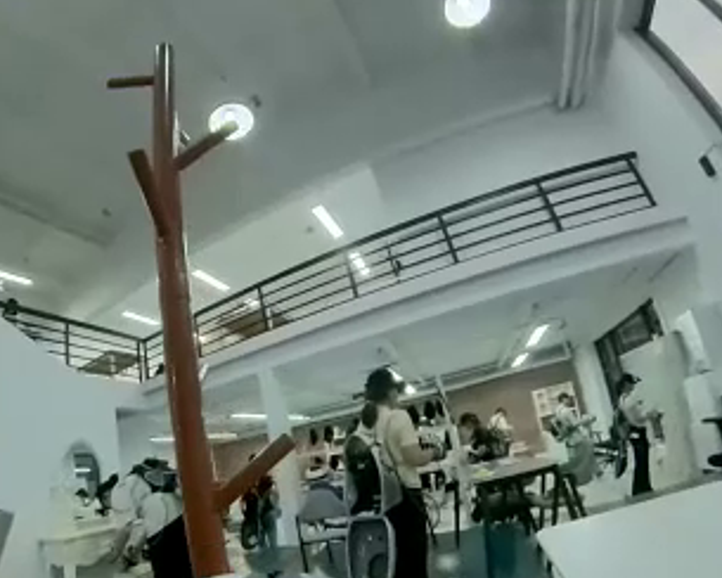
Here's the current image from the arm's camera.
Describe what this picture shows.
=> A tilted view of a large, bright indoor space with a reddish-brown pole with pegs in front, people around tables and chairs, and a railed upper level above.
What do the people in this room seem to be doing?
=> Working at tables and stations
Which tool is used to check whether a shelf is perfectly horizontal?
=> A spirit level
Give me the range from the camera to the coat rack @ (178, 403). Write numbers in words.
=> Twenty-nine centimetres.
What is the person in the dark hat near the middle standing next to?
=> The person is standing next to a chair.
